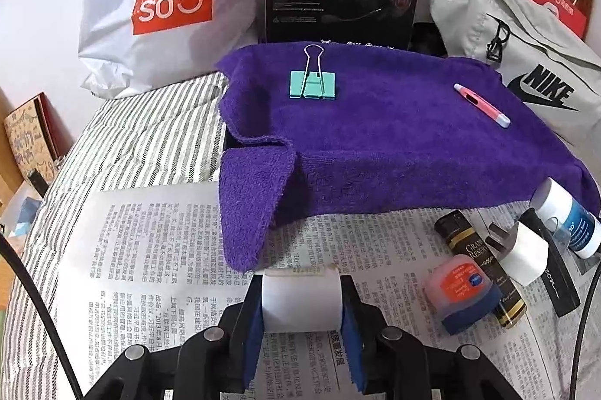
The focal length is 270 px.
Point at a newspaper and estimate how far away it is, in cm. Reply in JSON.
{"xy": [146, 274], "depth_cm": 12.3}
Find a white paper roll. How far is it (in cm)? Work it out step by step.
Pixel: (302, 299)
Opposite edges: (262, 301), (342, 297)
Size in the image = √((342 − 262)² + (301 − 297)²) = 80 px
True size ≈ 2.9 cm
Distance from the camera = focal length × true size ÷ size in the image = 270 × 2.9 ÷ 80 = 9.8 cm
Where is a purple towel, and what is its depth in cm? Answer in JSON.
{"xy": [398, 139], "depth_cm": 19.5}
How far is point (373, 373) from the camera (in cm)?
6.2
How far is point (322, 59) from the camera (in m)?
0.258
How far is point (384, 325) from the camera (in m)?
0.081
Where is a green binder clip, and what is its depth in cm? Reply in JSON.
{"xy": [305, 84], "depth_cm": 22.4}
